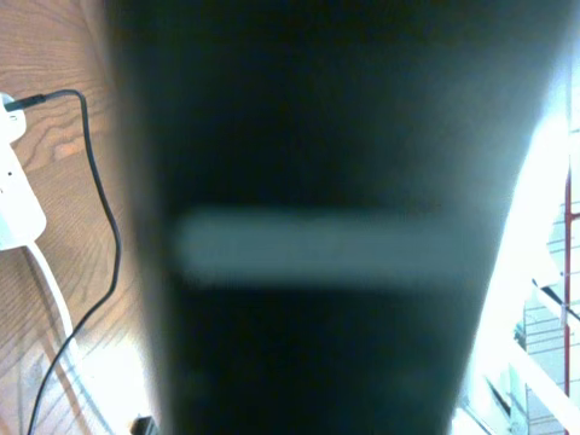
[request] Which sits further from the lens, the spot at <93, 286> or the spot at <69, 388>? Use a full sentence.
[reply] Of the two, the spot at <69, 388> and the spot at <93, 286>, the farther is the spot at <93, 286>.
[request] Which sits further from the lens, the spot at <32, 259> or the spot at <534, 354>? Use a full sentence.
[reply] Of the two, the spot at <534, 354> and the spot at <32, 259>, the farther is the spot at <534, 354>.
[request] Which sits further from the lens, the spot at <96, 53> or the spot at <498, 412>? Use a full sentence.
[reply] Of the two, the spot at <498, 412> and the spot at <96, 53>, the farther is the spot at <498, 412>.
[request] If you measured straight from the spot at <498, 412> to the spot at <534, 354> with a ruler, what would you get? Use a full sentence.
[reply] From the spot at <498, 412> to the spot at <534, 354> it is 764 mm.
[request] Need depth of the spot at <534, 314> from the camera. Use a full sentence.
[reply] Judging by eye, the spot at <534, 314> is 3443 mm from the camera.
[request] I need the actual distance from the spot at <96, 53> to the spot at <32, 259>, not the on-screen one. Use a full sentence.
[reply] A straight line from the spot at <96, 53> to the spot at <32, 259> would be 465 mm long.
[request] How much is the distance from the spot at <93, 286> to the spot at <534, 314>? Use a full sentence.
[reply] The spot at <534, 314> lies at a distance from the spot at <93, 286> of about 3841 mm.
